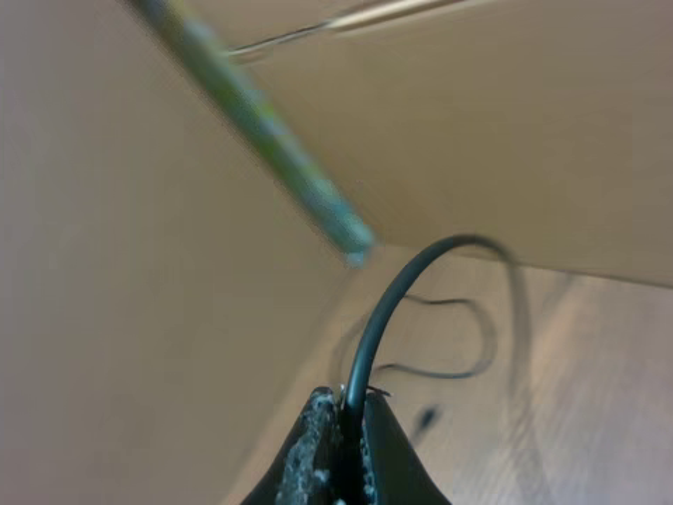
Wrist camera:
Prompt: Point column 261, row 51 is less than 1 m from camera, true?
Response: yes

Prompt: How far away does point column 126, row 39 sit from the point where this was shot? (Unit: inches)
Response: 23.0 in

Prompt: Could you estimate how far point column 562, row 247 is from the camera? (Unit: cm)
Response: 59.9 cm

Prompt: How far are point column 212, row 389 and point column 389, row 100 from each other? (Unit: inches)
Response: 19.9 in

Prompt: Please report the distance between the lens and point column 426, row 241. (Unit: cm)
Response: 77.7 cm

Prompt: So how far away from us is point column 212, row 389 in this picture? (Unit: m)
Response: 0.720 m

